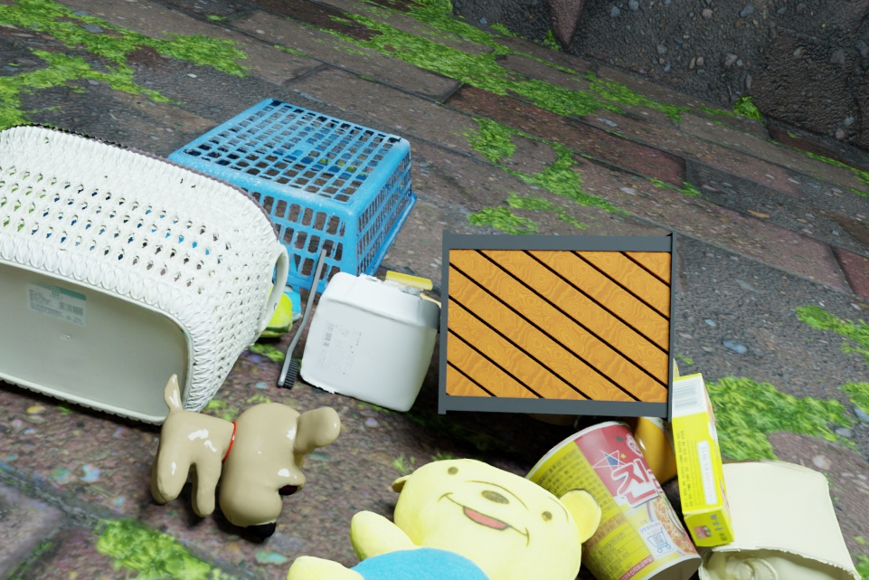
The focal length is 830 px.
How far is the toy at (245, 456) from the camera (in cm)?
56.7
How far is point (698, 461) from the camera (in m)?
0.637
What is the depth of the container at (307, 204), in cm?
97.5
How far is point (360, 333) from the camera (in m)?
0.695
